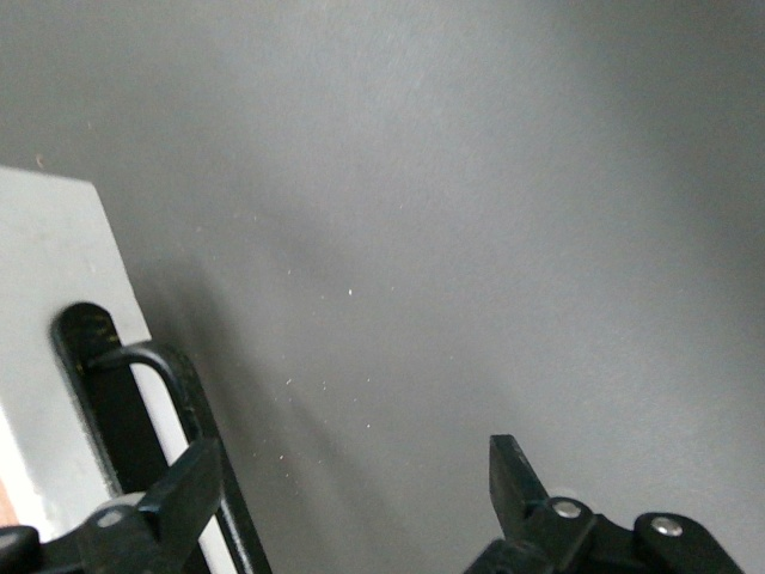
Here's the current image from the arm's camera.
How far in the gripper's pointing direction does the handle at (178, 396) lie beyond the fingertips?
4 centimetres
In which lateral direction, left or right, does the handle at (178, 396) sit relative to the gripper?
Left
